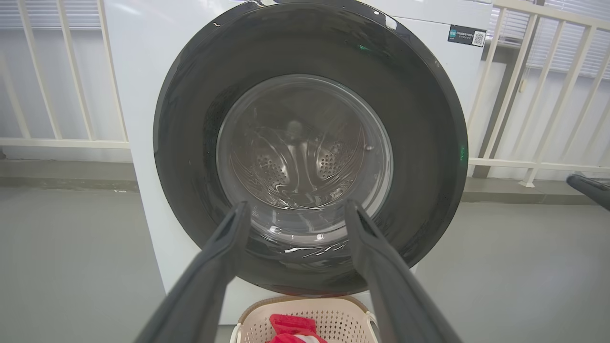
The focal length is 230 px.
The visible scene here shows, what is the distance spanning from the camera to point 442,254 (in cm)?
100.2

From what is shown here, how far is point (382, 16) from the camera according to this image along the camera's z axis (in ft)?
0.933

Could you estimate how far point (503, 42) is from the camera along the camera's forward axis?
1.313 m

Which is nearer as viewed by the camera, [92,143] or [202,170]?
[202,170]

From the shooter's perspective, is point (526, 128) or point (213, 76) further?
point (526, 128)

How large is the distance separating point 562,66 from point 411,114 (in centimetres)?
179.2

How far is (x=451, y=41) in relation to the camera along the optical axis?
38.2 cm

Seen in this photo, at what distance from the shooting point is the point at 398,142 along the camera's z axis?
39.5cm

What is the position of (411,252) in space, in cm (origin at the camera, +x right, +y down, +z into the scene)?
(18.7, 12.4, 42.0)

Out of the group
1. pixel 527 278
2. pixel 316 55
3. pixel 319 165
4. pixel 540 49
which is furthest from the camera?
pixel 540 49

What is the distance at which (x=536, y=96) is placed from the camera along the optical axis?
141.1 cm

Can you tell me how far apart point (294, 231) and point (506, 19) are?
1735 millimetres

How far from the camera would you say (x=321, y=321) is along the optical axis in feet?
1.951

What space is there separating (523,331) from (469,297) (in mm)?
164

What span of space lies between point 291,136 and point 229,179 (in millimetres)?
153

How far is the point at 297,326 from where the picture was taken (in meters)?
0.560

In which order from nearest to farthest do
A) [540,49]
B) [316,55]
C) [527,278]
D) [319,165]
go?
1. [316,55]
2. [319,165]
3. [527,278]
4. [540,49]

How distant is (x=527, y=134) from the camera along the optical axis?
1.534m

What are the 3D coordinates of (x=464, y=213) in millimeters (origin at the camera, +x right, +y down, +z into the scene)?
(928, 171, 1357)

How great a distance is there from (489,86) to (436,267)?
131.9 centimetres

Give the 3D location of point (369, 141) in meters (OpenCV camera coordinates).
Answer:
(0.115, -0.082, 0.436)

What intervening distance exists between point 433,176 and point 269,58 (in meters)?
0.317

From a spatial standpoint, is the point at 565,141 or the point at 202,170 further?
the point at 565,141
